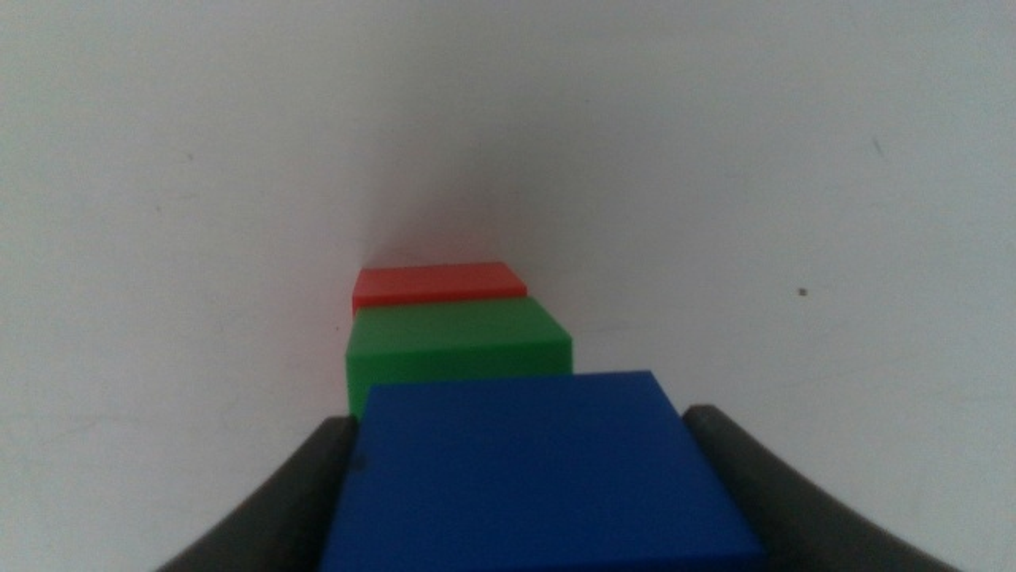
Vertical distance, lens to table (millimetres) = 242
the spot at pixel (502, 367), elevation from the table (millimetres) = 71
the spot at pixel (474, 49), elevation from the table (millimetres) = 0
